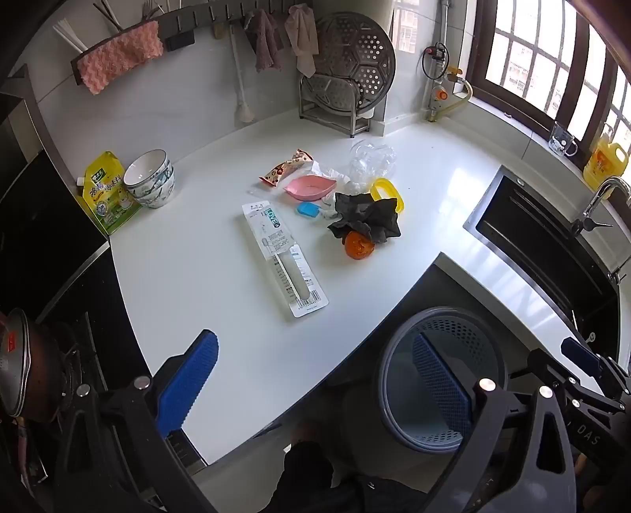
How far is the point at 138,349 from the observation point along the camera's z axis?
0.290 metres

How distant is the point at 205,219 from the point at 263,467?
103.1 centimetres

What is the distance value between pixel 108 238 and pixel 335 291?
547 millimetres

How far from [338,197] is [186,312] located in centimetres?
30.8

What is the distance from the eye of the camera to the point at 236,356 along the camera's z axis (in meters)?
0.295

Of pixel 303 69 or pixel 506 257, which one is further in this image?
pixel 303 69

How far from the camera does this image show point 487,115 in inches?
21.38

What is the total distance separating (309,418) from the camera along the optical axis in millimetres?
870

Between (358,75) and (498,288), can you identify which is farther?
(358,75)

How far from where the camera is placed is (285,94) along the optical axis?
60.0 centimetres

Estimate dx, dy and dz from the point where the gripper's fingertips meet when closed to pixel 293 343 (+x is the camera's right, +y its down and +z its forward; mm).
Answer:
(-29, 70, 175)

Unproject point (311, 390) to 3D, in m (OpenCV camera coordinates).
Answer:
(-0.004, 0.157, 0.272)

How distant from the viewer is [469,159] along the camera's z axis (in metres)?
0.569

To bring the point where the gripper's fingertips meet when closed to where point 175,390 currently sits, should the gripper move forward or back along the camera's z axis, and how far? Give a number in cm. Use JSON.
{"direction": "back", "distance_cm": 6.4}

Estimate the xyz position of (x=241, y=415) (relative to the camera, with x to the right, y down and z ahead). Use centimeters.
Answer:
(-9.2, 19.0, 25.1)

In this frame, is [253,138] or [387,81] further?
[253,138]

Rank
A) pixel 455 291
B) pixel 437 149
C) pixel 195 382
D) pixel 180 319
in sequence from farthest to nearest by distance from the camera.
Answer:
pixel 437 149, pixel 455 291, pixel 180 319, pixel 195 382

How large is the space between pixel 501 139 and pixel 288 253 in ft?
2.680

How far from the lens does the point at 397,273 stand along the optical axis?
0.361 meters

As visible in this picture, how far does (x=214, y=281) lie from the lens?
1.181ft

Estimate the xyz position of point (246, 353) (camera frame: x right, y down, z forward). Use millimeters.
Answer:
(-92, 119, 298)

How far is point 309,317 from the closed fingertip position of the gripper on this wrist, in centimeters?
19.9

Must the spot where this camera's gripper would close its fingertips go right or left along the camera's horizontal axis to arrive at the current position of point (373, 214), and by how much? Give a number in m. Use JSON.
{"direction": "right", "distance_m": 0.087}

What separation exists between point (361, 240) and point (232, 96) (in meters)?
0.520

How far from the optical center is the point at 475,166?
1.806 ft

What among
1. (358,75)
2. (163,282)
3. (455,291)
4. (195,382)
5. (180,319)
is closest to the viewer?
(195,382)

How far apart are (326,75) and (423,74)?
348 millimetres
